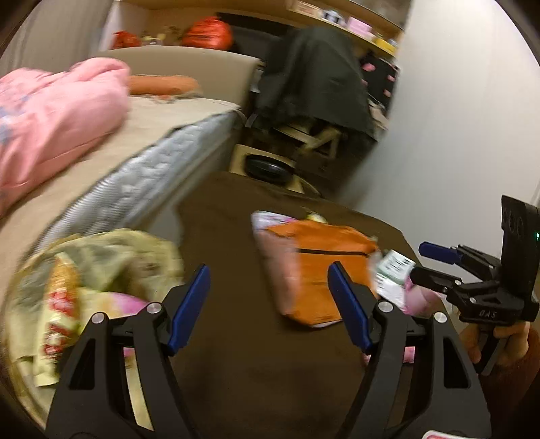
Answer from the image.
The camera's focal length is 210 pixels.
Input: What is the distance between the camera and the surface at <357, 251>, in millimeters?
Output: 240 millimeters.
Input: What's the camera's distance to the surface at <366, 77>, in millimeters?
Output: 1069 millimeters.
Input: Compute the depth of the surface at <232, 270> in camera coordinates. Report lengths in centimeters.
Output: 21.9 centimeters.
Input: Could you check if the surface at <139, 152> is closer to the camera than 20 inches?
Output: Yes.
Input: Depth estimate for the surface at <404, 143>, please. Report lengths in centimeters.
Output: 94.3 centimeters.
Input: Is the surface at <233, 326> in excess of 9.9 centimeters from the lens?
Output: Yes.
